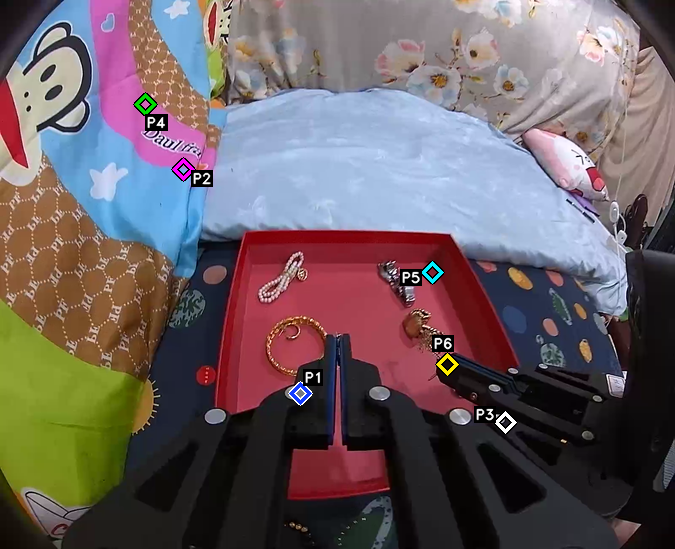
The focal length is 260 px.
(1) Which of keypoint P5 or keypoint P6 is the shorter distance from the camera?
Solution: keypoint P6
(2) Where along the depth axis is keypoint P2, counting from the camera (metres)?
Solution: 0.29 m
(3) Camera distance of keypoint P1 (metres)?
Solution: 0.08 m
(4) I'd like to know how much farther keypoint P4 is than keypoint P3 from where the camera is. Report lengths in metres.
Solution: 0.19 m
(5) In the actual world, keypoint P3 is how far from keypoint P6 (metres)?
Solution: 0.07 m
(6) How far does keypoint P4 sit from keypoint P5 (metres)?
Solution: 0.53 m
